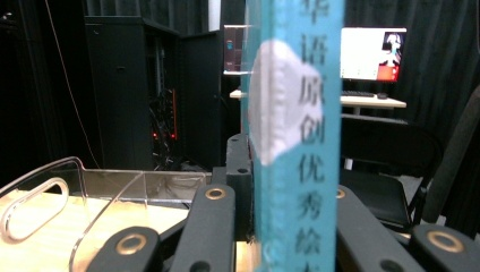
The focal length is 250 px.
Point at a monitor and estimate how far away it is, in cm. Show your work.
Pixel: (373, 44)
Edges: (371, 79), (373, 27)
Size in pixels = √((373 − 371)² + (79 − 27)²) = 52 px
True size ≈ 35.2 cm
Depth = focal length × true size ÷ size in pixels = 250 × 35.2 ÷ 52 = 169.2 cm
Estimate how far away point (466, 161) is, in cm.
104.6
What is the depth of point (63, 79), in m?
1.310
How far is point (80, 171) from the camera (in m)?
0.284
